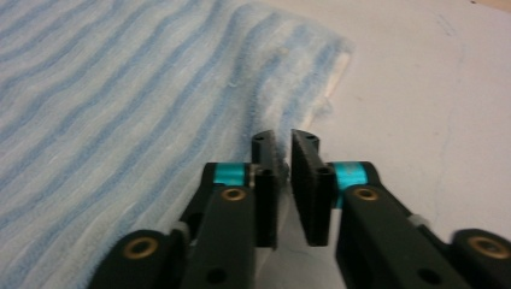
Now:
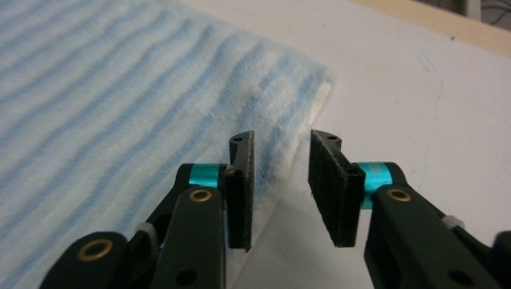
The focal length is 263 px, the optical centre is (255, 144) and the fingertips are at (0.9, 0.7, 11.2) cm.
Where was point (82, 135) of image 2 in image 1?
[104, 113]
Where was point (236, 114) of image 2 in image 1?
[254, 83]
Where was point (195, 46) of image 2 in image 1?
[208, 18]
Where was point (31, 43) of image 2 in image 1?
[41, 22]
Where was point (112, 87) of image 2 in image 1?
[128, 63]
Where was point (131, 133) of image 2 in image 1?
[154, 109]
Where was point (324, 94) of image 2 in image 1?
[343, 64]
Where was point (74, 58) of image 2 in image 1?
[85, 35]
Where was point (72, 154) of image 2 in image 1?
[96, 133]
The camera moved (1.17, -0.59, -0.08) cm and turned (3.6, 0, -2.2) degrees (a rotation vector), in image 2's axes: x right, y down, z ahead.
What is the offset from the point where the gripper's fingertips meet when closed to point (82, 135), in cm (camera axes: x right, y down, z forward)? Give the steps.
In image 1: (104, 113)
Lens distortion: small
Without the rotation = (104, 113) rotated by (-3.6, 0, 2.2) degrees = (106, 124)
Disparity in x = 106 - 82 = 24 px
Pixels from centre = 106 - 255 = -149 px
Depth = (focal length · move right - pixels from centre · move ahead) / disparity = (263 · 1.17 - (-149) · (-0.08)) / 24 = (307.71 - 11.92) / 24 = 295.79 / 24 = 12.3 cm
Right of the camera = (x - centre x) · depth / focal length = (82 - 255) · 12.3 / 263 = -8.1 cm
Down from the camera = (y - centre y) · depth / focal length = (135 - 144) · 12.3 / 263 = -0.4 cm
From the fingertips = (right, down, depth) - fingertips = (-8.1, -0.4, 12.3) - (0.9, 0.7, 11.2) = (-9.0, -1.1, 1.1) cm
Would the fingertips close on that exact spot? no
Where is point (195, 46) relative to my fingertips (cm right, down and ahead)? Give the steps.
In image 1: (208, 18)
Lens distortion: small
Without the rotation = (208, 18) rotated by (-3.6, 0, 2.2) degrees = (214, 36)
Disparity in x = 214 - 195 = 19 px
Pixels from centre = 214 - 255 = -41 px
Depth = (focal length · move right - pixels from centre · move ahead) / disparity = (263 · 1.17 - (-41) · (-0.08)) / 19 = (307.71 - 3.28) / 19 = 304.43 / 19 = 16.0 cm
Right of the camera = (x - centre x) · depth / focal length = (195 - 255) · 16.0 / 263 = -3.7 cm
Down from the camera = (y - centre y) · depth / focal length = (46 - 144) · 16.0 / 263 = -6.0 cm
From the fingertips = (right, down, depth) - fingertips = (-3.7, -6.0, 16.0) - (0.9, 0.7, 11.2) = (-4.6, -6.7, 4.8) cm
Would the fingertips close on that exact spot? no
